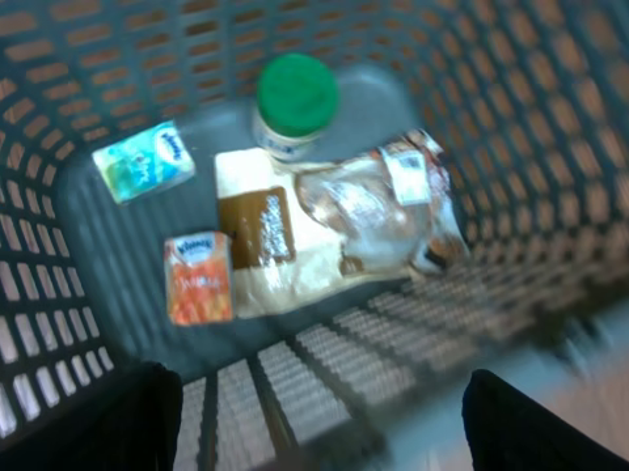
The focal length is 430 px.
[request] How long is the green packet please, in cm? Say it as you would aloud.
[reply] Seven centimetres.
[request] how wide would u say the green packet is
(Unit: cm) Say it as you would aloud.
[reply] Five centimetres.
[request] How wide should I open the fingers to get around the green cap, in cm? Say it as you would aloud.
[reply] Six centimetres.
[request] which is deeper the basket or the green packet
[reply] The green packet.
